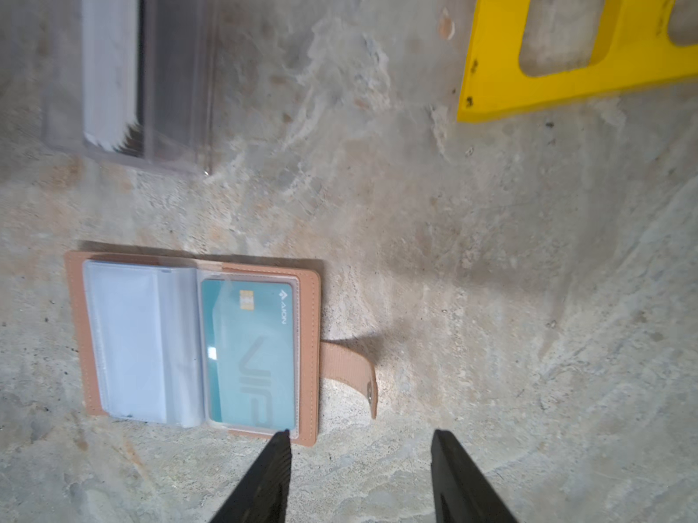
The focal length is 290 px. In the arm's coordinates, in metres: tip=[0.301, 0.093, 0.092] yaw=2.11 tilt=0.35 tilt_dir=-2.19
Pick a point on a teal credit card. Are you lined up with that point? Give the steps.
Teal credit card: at (248, 310)
Spot straight below the gripper: (378, 350)
Gap right in the image: about -0.077 m
Gap up in the image: about 0.022 m
Image right, in the arm's axes = (cos(yaw), sin(yaw)) = (cos(2.11), sin(2.11)) = (-0.513, 0.858)
Image up, in the arm's axes = (-sin(yaw), cos(yaw)) = (-0.858, -0.513)
Move = gap right * image right + gap up * image up = -0.077 * (-0.513, 0.858) + 0.022 * (-0.858, -0.513) = (0.021, -0.077) m
Goal = tip + move = (0.301, 0.093) + (0.021, -0.077) = (0.322, 0.016) m
Distance to move = sqrt(0.021^2 + (-0.077)^2) = 0.080 m
Lined up (within 0.02 m)? 0.080 >= 0.02, so no
